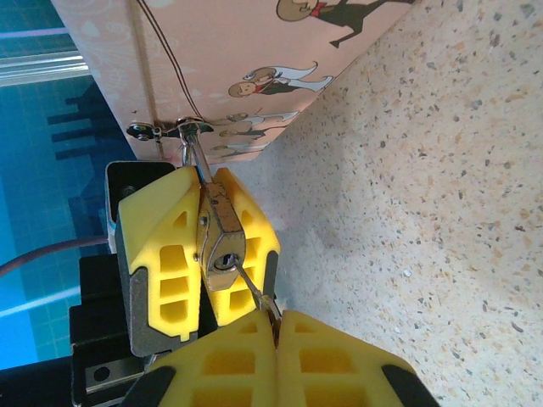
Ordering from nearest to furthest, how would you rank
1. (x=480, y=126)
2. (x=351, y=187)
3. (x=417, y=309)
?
(x=480, y=126) < (x=417, y=309) < (x=351, y=187)

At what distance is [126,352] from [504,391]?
6.06 inches

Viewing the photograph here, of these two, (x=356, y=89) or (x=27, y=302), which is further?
(x=27, y=302)

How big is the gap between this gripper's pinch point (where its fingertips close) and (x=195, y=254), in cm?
4.4

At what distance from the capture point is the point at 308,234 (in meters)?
0.266

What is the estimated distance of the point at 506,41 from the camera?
0.300 feet

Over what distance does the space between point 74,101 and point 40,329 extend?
19.43 inches

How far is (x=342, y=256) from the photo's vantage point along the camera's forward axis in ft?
0.725

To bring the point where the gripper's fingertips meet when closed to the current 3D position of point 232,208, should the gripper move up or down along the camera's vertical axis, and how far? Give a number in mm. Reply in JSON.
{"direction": "up", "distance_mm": 34}

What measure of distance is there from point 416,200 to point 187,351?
0.111 m

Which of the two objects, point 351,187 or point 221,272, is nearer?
point 221,272

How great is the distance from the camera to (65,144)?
72.8 cm

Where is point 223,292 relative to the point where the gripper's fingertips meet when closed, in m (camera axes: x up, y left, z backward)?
(0.001, 0.021, -0.038)

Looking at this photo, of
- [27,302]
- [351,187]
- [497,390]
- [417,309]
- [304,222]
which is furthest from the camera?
[27,302]

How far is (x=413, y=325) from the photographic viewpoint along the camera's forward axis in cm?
16.5

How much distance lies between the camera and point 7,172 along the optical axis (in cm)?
68.9

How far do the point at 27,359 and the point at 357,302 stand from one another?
0.698 metres

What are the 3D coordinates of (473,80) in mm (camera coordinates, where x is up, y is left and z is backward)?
(40, -63, -103)

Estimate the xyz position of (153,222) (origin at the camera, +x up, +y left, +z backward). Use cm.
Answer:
(-0.5, 4.1, -11.4)

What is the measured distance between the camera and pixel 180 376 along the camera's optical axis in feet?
0.200

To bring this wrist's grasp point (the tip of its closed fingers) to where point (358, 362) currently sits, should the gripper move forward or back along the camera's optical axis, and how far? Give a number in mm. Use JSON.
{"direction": "back", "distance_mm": 28}

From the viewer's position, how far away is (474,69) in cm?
10.2

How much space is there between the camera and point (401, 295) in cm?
16.9

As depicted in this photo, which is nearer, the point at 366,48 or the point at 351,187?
the point at 366,48

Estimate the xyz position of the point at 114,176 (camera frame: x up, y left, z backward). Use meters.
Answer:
(0.018, 0.092, -0.192)

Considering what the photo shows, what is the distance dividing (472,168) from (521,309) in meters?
0.049

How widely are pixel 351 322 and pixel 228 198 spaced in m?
0.163
